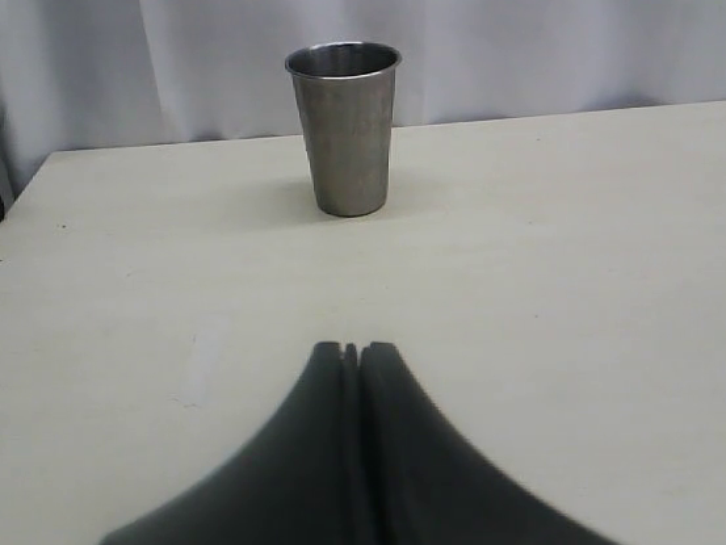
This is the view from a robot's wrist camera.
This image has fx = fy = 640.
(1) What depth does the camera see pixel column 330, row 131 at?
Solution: 47.6 centimetres
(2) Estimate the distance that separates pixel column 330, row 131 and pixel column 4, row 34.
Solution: 34.1 centimetres
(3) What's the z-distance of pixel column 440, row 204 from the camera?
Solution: 53.5 centimetres
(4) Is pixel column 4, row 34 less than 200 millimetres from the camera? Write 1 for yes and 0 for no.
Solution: 0
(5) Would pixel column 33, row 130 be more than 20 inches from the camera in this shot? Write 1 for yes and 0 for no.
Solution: 1
